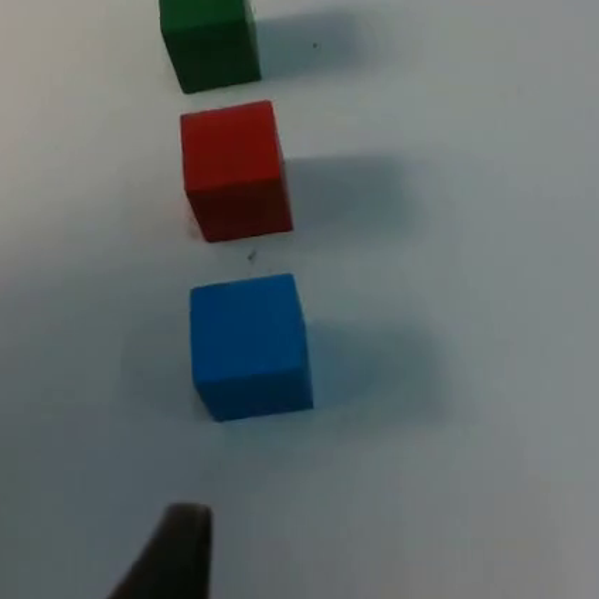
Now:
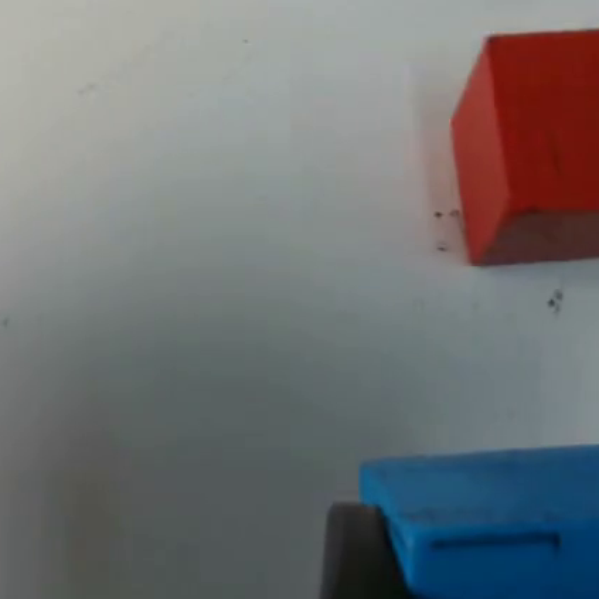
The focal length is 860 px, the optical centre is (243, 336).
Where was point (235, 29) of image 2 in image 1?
[86, 137]
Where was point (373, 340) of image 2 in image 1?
[152, 287]
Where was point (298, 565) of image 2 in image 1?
[103, 408]
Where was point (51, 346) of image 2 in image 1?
out of view
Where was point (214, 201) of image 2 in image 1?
[70, 224]
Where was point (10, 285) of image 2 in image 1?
out of view
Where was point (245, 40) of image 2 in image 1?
[91, 142]
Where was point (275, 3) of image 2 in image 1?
[108, 122]
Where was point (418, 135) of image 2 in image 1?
[182, 180]
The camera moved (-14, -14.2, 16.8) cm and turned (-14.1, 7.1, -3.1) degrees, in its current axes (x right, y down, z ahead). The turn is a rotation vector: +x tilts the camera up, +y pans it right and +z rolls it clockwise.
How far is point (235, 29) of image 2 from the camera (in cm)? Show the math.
Same point in image 1: (86, 137)
Lens distortion: small
Without the rotation = (86, 137) rotated by (14.1, -7.1, 3.1) degrees = (-30, -129)
Parallax in x = -30 - 235 = -265 px
Pixels from centre = -30 - 243 = -273 px
Depth = (focal length * move right - pixels from centre * move ahead) / parallax = (860 * (-14) - (-273) * 16.8) / (-265) = (-12040 - (-4586.4)) / (-265) = -7453.6 / (-265) = 28.1 cm
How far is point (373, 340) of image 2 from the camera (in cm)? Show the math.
Same point in image 1: (152, 287)
Lens distortion: small
Without the rotation = (152, 287) rotated by (14.1, -7.1, 3.1) degrees = (44, 55)
Parallax in x = 44 - 373 = -329 px
Pixels from centre = 44 - 243 = -199 px
Depth = (focal length * move right - pixels from centre * move ahead) / parallax = (860 * (-14) - (-199) * 16.8) / (-329) = (-12040 - (-3343.2)) / (-329) = -8696.8 / (-329) = 26.4 cm
